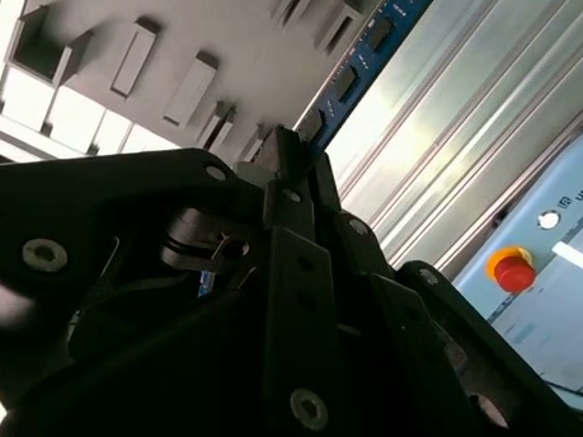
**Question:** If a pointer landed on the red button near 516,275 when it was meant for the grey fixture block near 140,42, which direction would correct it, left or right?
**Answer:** left

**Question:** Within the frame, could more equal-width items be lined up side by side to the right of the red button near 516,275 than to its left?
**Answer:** no

